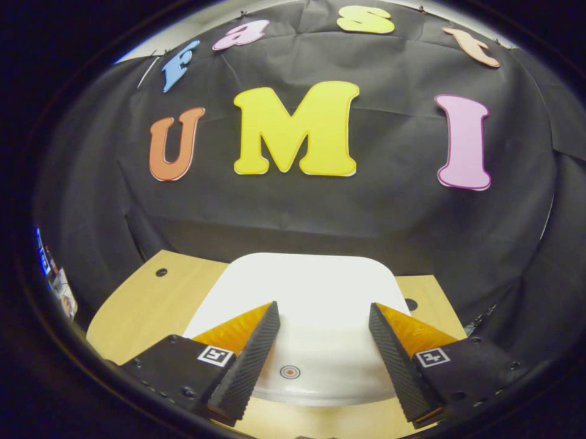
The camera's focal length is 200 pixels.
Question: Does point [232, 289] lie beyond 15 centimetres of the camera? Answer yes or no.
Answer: Yes

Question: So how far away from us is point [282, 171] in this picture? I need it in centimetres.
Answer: 52.1 centimetres

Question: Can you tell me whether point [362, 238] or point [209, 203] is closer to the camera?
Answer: Point [362, 238]

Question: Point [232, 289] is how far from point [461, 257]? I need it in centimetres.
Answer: 65.7 centimetres

